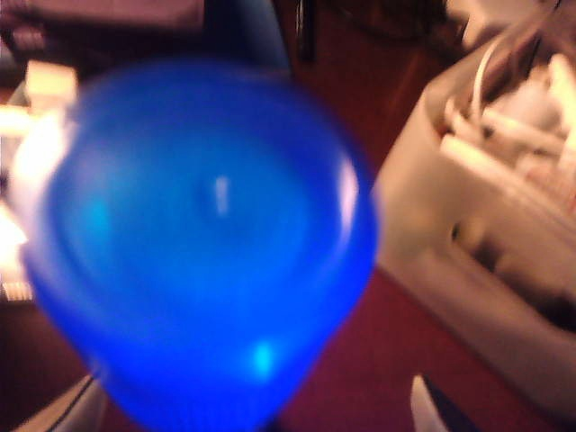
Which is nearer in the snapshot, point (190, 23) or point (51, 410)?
point (51, 410)

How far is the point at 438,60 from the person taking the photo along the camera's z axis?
330 mm

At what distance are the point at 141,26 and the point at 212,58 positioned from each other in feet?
0.146

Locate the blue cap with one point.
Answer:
[197, 243]

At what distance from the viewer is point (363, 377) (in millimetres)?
181

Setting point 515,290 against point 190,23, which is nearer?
point 515,290

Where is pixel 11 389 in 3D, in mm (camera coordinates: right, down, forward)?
(-107, 65, 153)

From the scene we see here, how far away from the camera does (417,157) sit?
0.164 meters

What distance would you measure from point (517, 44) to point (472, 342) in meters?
0.157

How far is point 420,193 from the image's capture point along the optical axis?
0.561 ft

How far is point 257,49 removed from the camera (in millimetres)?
279

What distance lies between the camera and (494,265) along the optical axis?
16.9cm

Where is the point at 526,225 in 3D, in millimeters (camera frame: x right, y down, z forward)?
(85, 3, 151)

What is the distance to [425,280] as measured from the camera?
198 millimetres

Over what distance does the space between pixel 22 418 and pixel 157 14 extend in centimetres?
21.5

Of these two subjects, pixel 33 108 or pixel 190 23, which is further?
pixel 190 23

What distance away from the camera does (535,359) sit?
0.180m

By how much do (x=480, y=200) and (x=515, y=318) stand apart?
0.059m
